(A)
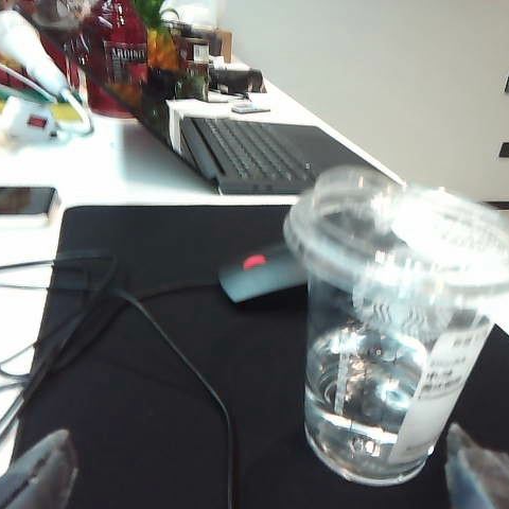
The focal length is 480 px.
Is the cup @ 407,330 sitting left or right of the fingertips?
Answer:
right
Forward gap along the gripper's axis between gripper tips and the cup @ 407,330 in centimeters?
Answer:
6.0 centimetres
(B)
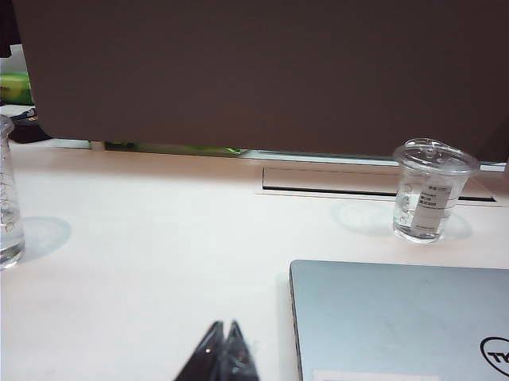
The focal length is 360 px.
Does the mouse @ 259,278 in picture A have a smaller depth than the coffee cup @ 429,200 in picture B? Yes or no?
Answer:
yes
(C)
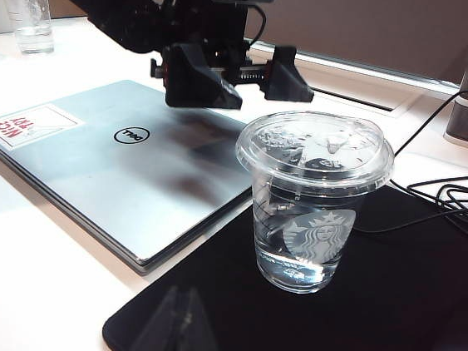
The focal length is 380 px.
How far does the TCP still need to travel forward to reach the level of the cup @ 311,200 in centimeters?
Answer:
11.0 centimetres
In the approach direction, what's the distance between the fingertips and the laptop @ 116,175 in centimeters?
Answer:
23.8 centimetres
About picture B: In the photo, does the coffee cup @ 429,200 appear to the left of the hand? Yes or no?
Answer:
no
